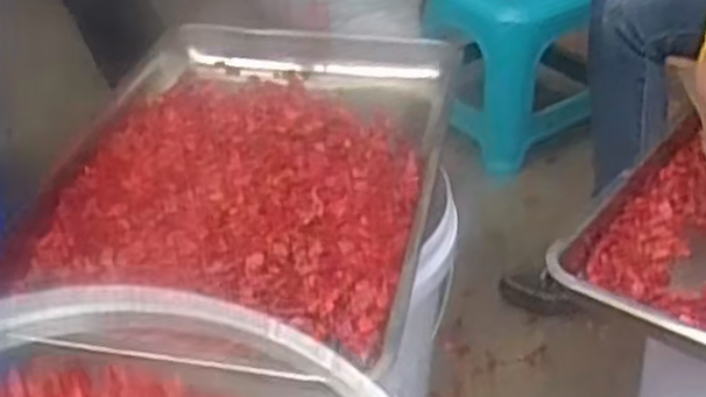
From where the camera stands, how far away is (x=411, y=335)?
95.3cm

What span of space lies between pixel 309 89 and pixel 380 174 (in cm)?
26.3

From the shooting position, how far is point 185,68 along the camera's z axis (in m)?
1.156

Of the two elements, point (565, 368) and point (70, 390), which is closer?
point (70, 390)

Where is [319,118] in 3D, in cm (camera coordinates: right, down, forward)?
(-3.6, -8.7, 97.5)

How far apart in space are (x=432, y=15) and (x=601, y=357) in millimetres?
673

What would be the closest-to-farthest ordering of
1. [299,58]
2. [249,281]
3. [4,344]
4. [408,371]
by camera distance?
[4,344] < [249,281] < [408,371] < [299,58]

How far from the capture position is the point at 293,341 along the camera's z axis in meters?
0.486

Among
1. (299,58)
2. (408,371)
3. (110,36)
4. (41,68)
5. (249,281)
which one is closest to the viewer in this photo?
(249,281)

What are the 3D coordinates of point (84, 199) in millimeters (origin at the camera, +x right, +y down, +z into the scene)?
(-268, 1, 897)

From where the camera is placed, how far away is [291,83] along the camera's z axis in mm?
1137

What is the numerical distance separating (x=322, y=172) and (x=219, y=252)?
5.05 inches

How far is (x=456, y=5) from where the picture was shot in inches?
60.61

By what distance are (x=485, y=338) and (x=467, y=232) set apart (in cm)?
29.2

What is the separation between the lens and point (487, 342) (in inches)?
51.06

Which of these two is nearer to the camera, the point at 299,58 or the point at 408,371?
the point at 408,371

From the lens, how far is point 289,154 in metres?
0.873

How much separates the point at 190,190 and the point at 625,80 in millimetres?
580

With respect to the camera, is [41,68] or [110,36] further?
[41,68]

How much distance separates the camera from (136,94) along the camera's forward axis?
3.562ft

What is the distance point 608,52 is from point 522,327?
1.406 ft

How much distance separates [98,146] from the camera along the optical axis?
985 millimetres

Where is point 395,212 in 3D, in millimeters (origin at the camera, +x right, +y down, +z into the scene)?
(40, 13, 851)
